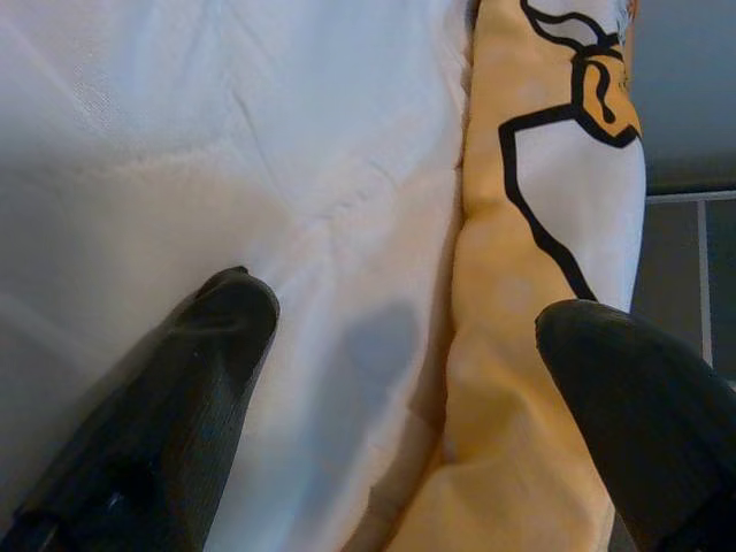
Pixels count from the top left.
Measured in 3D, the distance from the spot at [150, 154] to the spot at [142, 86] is 1.2 cm.
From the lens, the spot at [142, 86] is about 8.4 cm away.
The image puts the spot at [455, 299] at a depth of 17.8 cm.
